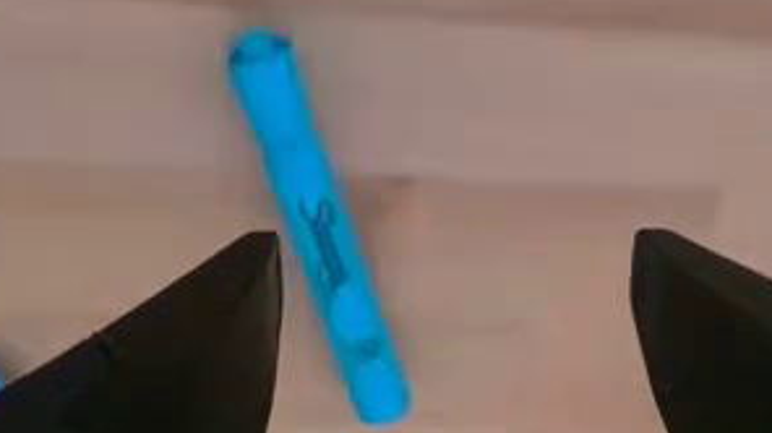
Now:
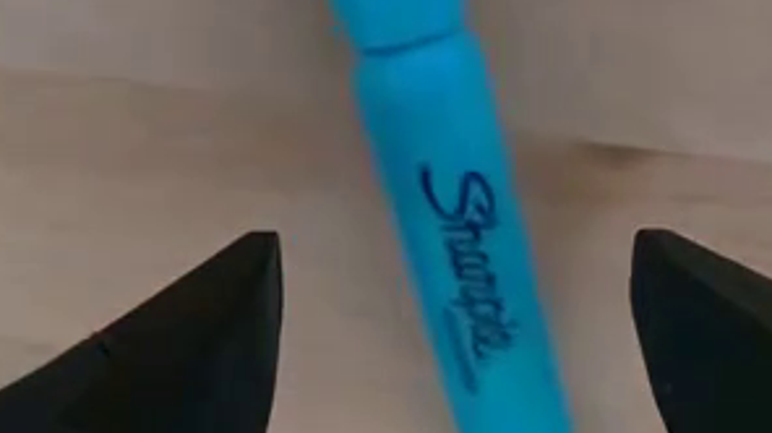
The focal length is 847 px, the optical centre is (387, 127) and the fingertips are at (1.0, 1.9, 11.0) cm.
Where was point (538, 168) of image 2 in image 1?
[357, 192]
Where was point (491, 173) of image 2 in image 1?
[333, 199]
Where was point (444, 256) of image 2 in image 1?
[312, 240]
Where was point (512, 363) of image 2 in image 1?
[349, 293]
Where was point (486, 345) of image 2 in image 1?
[335, 285]
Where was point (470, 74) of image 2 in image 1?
[318, 154]
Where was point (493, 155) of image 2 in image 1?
[333, 191]
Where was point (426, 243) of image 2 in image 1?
[303, 234]
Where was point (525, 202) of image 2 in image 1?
[351, 211]
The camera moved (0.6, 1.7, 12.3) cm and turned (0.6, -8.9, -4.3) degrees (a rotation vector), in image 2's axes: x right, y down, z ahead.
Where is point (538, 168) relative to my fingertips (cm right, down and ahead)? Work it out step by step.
In image 1: (357, 192)
Lens distortion: small
Corrected for the turn = (357, 192) rotated by (-0.6, 8.9, 4.3) degrees = (484, 204)
Parallax in x = 484 − 538 = -54 px
Pixels from centre = 484 − 387 = 97 px
Depth = (focal length × move right − pixels from centre × move ahead) / parallax = (847 × 0.6 − 97 × 12.3) / (-54) = (508.2 − 1193.1) / (-54) = -684.9 / (-54) = 12.7 cm
Right of the camera = (x − centre x) × depth / focal length = (538 − 387) × 12.7 / 847 = 2.3 cm
Down from the camera = (y − centre y) × depth / focal length = (168 − 127) × 12.7 / 847 = 0.6 cm
From the fingertips = (right, down, depth) − fingertips = (2.3, 0.6, 12.7) − (1.0, 1.9, 11.0) = (1.3, -1.3, 1.7) cm
Between the fingers? no
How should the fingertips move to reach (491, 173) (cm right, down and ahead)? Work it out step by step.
In image 1: (333, 199)
Lens distortion: small
Corrected for the turn = (333, 199) rotated by (-0.6, 8.9, 4.3) degrees = (459, 209)
Parallax in y = 209 − 173 = 36 px
Pixels from centre = 209 − 127 = 82 px
Depth = (focal length × move down − pixels from centre × move ahead) / parallax = (847 × 1.7 − 82 × 12.3) / 36 = (1439.9 − 1008.6) / 36 = 431.3 / 36 = 12.0 cm
Right of the camera = (x − centre x) × depth / focal length = (491 − 387) × 12.0 / 847 = 1.5 cm
Down from the camera = (y − centre y) × depth / focal length = (173 − 127) × 12.0 / 847 = 0.7 cm
From the fingertips = (right, down, depth) − fingertips = (1.5, 0.7, 12.0) − (1.0, 1.9, 11.0) = (0.5, -1.2, 1.0) cm
Between the fingers? maybe
